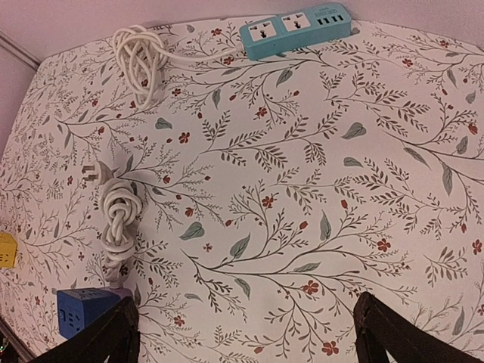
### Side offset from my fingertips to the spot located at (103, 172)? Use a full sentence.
The lateral offset of the spot located at (103, 172) from the gripper fingertips is 186 millimetres left.

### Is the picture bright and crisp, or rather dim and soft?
It's rather dim and a little soft, with a slight pinkish tint.

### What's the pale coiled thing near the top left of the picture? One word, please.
Cord

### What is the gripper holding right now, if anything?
Nothing

